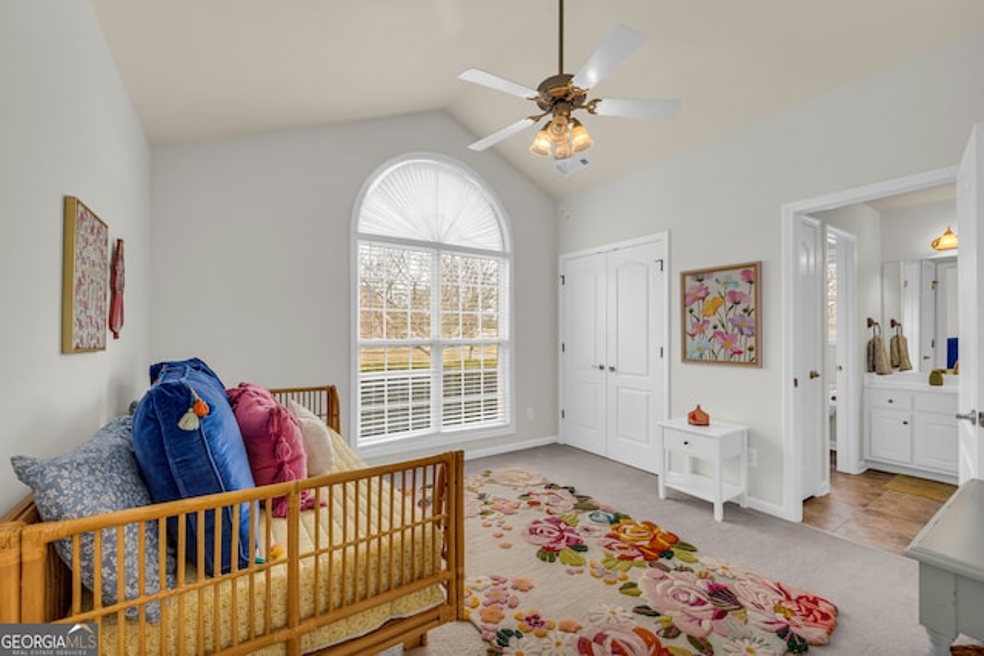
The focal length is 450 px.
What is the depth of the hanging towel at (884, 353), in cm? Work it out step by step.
Edges: (877, 335), (884, 375)
True size ~ 34.8 cm
Size in pixels = sqrt((884 - 877)**2 + (375 - 335)**2) = 41 px
Depth = focal length * true size / size in pixels = 450 * 34.8 / 41 = 382.0 cm
